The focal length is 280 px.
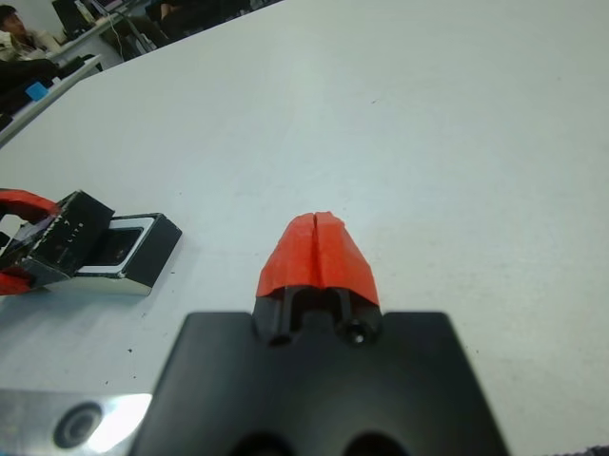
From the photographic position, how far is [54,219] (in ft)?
0.56

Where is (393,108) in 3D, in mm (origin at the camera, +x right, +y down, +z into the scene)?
(59, -102, 211)

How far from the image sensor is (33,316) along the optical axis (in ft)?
0.65

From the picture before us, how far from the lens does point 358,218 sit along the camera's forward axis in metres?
0.15

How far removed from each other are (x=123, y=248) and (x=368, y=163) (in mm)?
162

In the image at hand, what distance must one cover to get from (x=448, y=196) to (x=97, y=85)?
80.6 centimetres

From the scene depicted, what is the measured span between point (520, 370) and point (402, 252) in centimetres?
6.2

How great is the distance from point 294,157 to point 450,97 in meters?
0.12

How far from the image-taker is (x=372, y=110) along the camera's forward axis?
21.9cm

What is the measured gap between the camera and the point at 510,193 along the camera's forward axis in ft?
0.44

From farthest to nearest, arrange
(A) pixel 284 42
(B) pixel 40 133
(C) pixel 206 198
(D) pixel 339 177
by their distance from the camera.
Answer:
1. (B) pixel 40 133
2. (A) pixel 284 42
3. (C) pixel 206 198
4. (D) pixel 339 177

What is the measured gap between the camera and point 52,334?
0.18 m

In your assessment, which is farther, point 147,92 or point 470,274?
point 147,92

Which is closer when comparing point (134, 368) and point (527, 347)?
point (527, 347)

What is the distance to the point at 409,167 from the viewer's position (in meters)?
0.17

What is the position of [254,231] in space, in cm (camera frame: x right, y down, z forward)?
(-3.7, -0.9, 17.7)

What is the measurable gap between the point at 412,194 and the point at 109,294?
19.9 cm

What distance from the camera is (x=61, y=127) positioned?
520 mm

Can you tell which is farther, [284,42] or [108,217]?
[284,42]

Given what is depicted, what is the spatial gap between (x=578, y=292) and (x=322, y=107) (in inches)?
8.59

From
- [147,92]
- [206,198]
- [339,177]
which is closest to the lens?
[339,177]

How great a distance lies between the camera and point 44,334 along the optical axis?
18.4 cm

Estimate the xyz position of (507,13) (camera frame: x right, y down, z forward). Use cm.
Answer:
(17.7, -21.2, 25.1)
